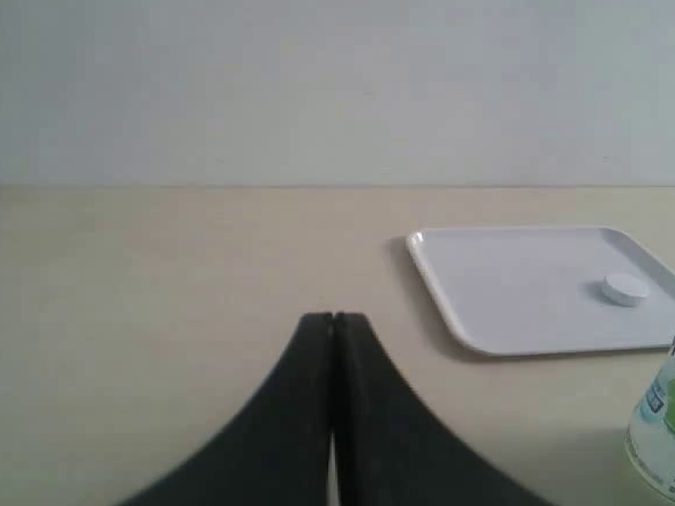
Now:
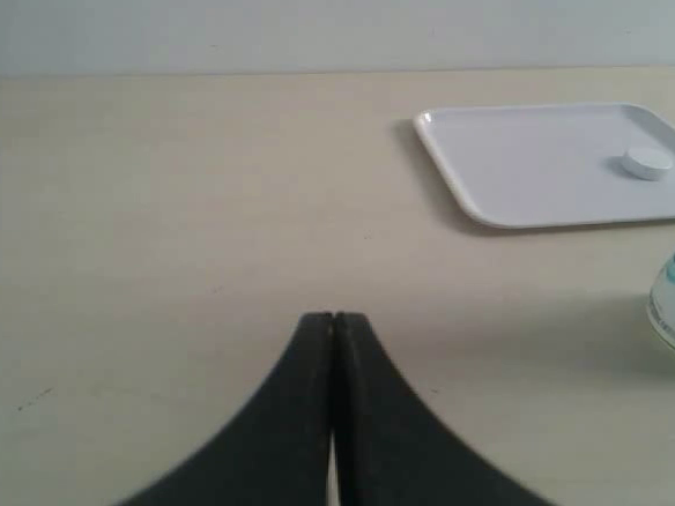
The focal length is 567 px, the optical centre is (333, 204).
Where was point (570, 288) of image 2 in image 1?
[553, 420]
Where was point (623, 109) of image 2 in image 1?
[603, 232]
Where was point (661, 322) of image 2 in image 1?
[638, 460]
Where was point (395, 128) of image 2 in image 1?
[388, 248]
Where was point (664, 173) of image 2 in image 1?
[641, 301]
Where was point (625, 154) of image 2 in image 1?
[605, 279]
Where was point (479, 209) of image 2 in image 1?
[467, 335]
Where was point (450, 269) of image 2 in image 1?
[439, 397]
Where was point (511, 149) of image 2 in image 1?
[498, 271]
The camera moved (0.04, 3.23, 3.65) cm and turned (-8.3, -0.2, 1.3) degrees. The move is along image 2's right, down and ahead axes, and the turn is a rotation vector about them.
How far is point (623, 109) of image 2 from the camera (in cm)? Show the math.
Match in image 1: (603, 232)
Lens distortion: small
With the camera's turn undone = (603, 232) rotated by (8.3, 0.2, -1.3) degrees = (606, 143)
Disparity in y = 143 - 109 = 34 px
Pixels from centre = 143 - 204 = -61 px
Depth = (focal length × move down - pixels from centre × move ahead) / disparity = (567 × 3.23 - (-61) × 3.65) / 34 = (1831.41 - (-222.65)) / 34 = 2054.06 / 34 = 60.4 cm
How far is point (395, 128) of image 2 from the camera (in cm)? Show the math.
Match in image 1: (388, 248)
Lens distortion: small
With the camera's turn undone = (388, 248) rotated by (8.3, 0.2, -1.3) degrees = (390, 164)
Disparity in y = 164 - 128 = 36 px
Pixels from centre = 164 - 204 = -40 px
Depth = (focal length × move down - pixels from centre × move ahead) / disparity = (567 × 3.23 - (-40) × 3.65) / 36 = (1831.41 - (-146)) / 36 = 1977.41 / 36 = 54.9 cm
